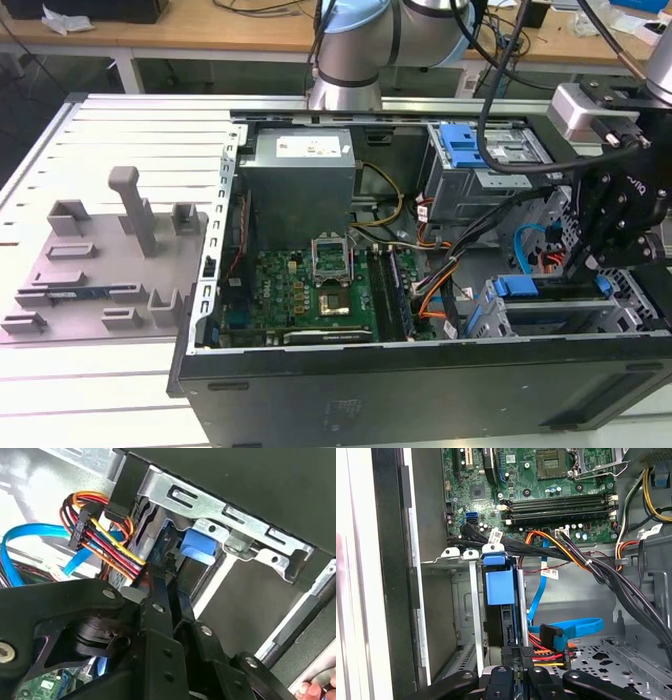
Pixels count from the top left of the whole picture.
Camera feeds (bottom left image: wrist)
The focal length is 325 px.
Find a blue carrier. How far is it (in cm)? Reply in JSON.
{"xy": [198, 546], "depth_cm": 15.0}
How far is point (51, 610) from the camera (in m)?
0.090
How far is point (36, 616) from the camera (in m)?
0.084
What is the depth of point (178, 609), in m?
0.137
